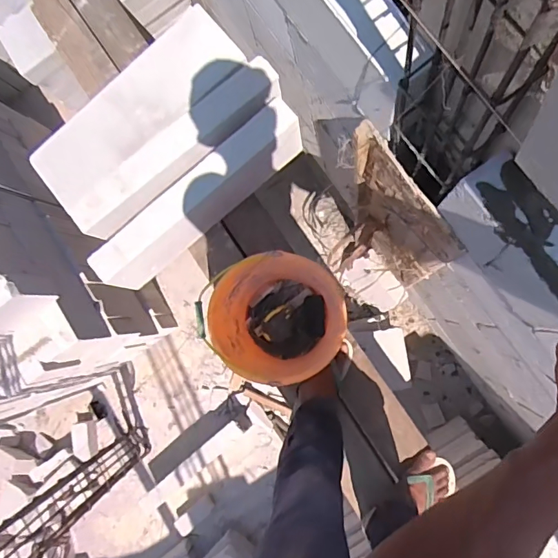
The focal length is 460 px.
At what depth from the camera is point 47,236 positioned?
4.945 feet

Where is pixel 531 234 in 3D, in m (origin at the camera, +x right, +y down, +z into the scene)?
(0.336, -0.059, 0.617)

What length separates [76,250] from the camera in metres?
1.603

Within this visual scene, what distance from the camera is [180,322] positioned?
215.9cm

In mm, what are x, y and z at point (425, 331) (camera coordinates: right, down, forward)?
(615, 220, 1936)

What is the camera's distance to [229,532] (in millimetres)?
1971

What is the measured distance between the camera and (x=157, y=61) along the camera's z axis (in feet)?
3.828

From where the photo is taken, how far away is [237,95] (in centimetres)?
109.2

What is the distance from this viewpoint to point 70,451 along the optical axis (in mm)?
2011

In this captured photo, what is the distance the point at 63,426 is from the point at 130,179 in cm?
154.1

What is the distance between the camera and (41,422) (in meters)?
2.090

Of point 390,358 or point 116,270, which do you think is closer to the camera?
point 116,270

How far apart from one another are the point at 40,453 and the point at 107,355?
0.691 metres

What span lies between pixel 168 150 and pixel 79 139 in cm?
22.3

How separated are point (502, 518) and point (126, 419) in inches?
78.98

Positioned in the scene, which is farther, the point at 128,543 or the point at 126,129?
the point at 128,543

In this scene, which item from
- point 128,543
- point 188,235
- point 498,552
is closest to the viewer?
point 498,552

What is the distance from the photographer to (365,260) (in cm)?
187.7

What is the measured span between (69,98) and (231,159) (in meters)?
0.917

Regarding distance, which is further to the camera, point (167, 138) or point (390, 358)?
point (390, 358)

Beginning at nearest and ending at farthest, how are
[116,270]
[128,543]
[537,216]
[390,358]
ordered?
[537,216]
[116,270]
[390,358]
[128,543]

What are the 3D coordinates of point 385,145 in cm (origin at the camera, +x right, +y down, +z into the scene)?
(19.5, -24.5, 85.2)

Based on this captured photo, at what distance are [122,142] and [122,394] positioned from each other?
1.338 m
